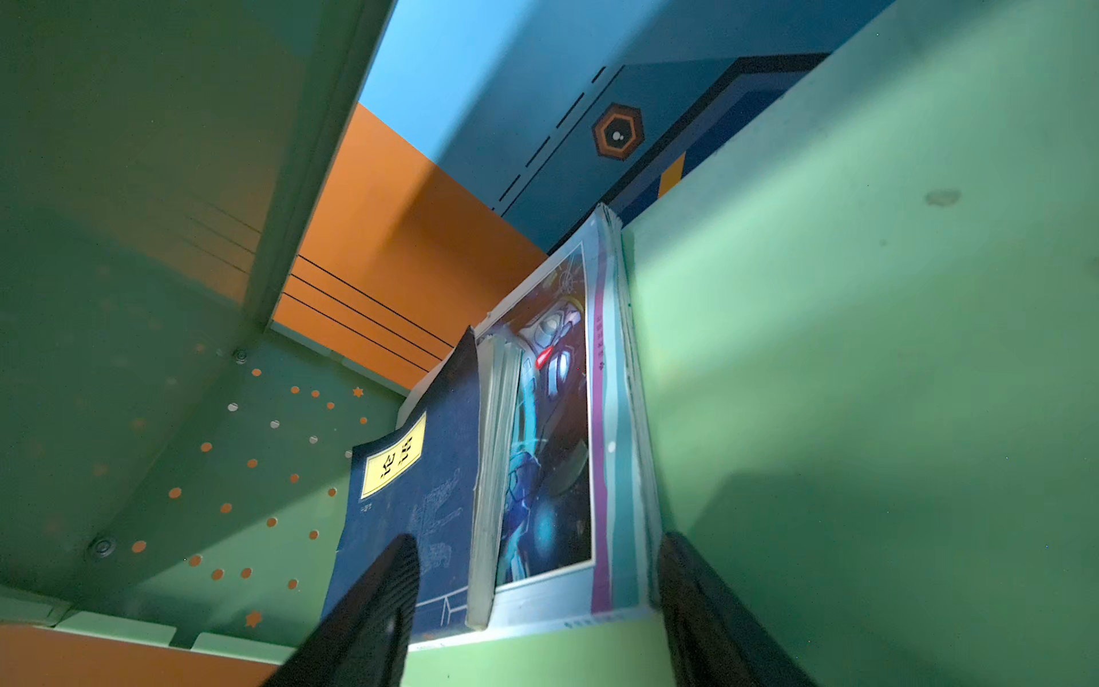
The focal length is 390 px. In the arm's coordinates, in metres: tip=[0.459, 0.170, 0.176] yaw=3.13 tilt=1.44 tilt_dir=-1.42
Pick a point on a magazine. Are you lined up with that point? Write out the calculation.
Magazine: at (553, 445)
Spot straight below the gripper: (622, 588)
Gap right in the picture ≈ -0.023 m
Gap up in the picture ≈ 0.056 m
Picture right, in the arm's axes = (cos(yaw), sin(yaw)) = (cos(3.13), sin(3.13)) = (-1.000, 0.012)
Picture up, in the arm's axes = (-sin(yaw), cos(yaw)) = (-0.012, -1.000)
Move = gap right × picture right + gap up × picture up = -0.023 × (-1.000, 0.012) + 0.056 × (-0.012, -1.000) = (0.022, -0.056) m
New position = tip + move = (0.459, 0.170) + (0.022, -0.056) = (0.481, 0.114) m
Distance to move = √(0.022² + (-0.056)²) = 0.060 m
Lined up (within 0.02 m)? 0.060 ≥ 0.02, so no
